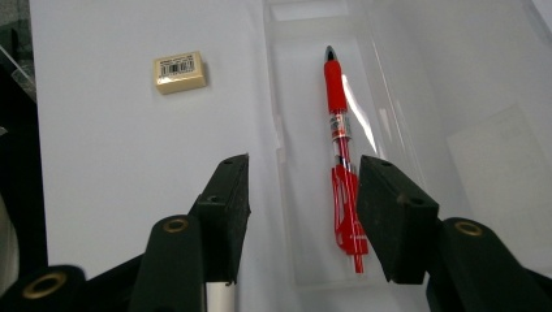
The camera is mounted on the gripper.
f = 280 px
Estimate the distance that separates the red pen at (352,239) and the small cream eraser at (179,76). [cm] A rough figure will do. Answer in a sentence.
The direct distance between the red pen at (352,239) and the small cream eraser at (179,76) works out to 15 centimetres.
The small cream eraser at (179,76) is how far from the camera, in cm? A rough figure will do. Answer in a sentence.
The camera sees the small cream eraser at (179,76) at a depth of 19 centimetres.
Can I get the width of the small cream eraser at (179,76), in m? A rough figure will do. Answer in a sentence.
To grasp the small cream eraser at (179,76), the gripper must open about 0.02 metres.
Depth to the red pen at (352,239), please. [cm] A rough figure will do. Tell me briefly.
The depth of the red pen at (352,239) is 15 centimetres.
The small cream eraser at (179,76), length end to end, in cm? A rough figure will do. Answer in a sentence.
Measured along its longest side, the small cream eraser at (179,76) is about 3 centimetres.
